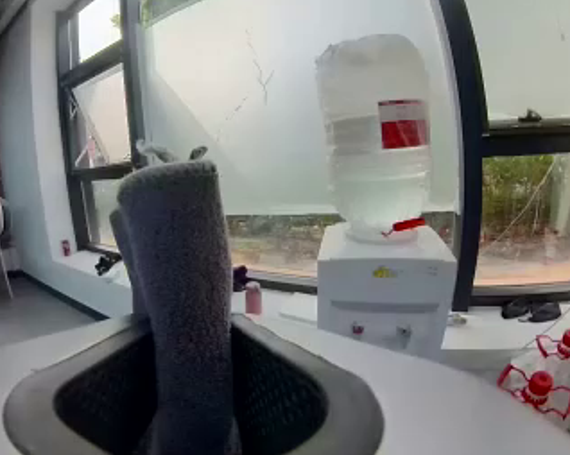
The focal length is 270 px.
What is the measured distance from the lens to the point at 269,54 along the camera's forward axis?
117.6 centimetres

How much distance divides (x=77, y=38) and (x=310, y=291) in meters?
2.641

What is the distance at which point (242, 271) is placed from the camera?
4.733 ft

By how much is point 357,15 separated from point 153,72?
1.217m

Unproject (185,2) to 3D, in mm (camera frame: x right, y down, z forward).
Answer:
(-495, -1313, 1185)

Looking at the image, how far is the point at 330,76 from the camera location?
1.960ft

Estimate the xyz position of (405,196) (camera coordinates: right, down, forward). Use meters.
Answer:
(0.270, -0.064, 0.616)

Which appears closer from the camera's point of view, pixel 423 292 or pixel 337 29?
pixel 423 292

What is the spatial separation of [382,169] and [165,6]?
1635 mm

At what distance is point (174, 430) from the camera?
8.6 centimetres

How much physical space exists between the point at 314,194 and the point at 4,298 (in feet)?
9.429

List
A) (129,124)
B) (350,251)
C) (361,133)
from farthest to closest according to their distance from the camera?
(129,124), (350,251), (361,133)

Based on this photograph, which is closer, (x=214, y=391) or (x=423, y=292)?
(x=214, y=391)

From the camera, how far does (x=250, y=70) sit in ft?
4.036

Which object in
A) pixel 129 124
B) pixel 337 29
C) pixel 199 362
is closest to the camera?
pixel 199 362

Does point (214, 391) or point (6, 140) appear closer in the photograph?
point (214, 391)

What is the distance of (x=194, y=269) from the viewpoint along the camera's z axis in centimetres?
8.2

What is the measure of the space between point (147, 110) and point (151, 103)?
54 millimetres

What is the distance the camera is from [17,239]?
2.000 meters

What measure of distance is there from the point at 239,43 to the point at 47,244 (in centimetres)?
218.2

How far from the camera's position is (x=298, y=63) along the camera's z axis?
1158 millimetres

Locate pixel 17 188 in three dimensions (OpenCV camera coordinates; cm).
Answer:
(-251.8, -29.5, 175.2)

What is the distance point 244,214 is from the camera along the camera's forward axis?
4.870ft
